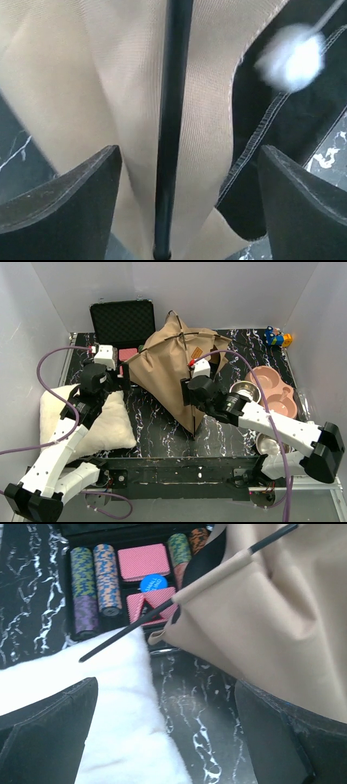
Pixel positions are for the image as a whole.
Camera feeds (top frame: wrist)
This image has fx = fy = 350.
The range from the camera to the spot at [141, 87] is 0.123 meters.
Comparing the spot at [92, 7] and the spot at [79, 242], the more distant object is the spot at [92, 7].
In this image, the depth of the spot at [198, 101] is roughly 0.119 meters.
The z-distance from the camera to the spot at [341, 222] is 0.071 meters.
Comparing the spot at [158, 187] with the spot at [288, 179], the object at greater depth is the spot at [158, 187].
